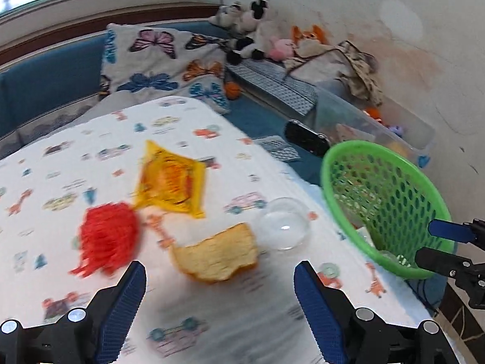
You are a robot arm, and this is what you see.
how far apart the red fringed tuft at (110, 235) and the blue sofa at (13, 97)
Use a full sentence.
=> The real-world distance between the red fringed tuft and the blue sofa is approximately 1089mm.
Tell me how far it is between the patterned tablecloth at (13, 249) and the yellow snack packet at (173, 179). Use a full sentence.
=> From the patterned tablecloth to the yellow snack packet it is 225mm.
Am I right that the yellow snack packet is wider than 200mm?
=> No.
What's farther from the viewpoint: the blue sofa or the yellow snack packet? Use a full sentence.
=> Between the yellow snack packet and the blue sofa, the one that lies farther from the camera is the blue sofa.
